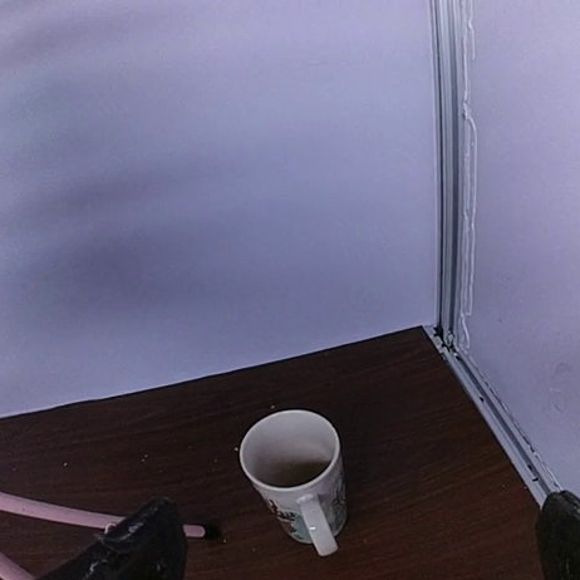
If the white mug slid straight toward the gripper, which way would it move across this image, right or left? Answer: right
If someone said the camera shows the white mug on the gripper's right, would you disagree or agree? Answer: disagree
